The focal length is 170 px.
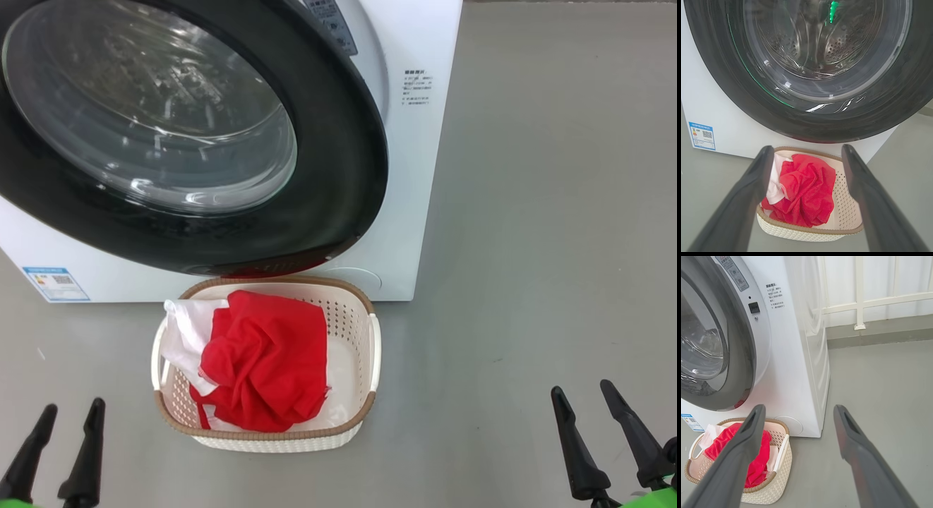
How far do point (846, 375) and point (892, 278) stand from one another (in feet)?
2.49

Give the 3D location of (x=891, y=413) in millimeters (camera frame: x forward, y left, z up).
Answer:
(697, -333, -127)

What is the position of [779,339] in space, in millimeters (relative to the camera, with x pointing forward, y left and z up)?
(421, 69, 103)

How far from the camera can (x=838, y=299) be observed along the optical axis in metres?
1.32

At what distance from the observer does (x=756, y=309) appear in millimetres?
408

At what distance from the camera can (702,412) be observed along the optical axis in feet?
2.13

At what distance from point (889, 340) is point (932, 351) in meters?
0.26

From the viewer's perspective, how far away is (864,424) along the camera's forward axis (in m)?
0.67

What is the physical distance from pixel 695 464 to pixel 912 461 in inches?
26.45

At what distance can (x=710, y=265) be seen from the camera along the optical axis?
12.12 inches

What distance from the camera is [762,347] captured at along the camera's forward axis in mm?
457

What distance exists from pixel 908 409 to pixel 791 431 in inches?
18.59

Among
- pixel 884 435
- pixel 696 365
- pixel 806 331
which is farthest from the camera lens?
pixel 884 435

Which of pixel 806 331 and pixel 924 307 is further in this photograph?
pixel 924 307

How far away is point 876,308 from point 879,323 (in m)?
0.12

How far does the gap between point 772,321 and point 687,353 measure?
13.49 inches

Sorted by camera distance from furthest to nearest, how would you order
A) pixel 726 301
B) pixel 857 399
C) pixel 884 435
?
1. pixel 857 399
2. pixel 884 435
3. pixel 726 301

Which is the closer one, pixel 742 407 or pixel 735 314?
pixel 735 314

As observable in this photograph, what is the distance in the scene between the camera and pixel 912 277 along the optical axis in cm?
117.8

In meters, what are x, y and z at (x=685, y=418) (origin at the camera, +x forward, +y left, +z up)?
(0.707, 0.542, -0.160)

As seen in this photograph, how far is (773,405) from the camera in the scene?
0.56 m

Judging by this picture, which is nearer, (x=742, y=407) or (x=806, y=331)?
(x=806, y=331)

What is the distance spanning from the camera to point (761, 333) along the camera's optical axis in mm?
438
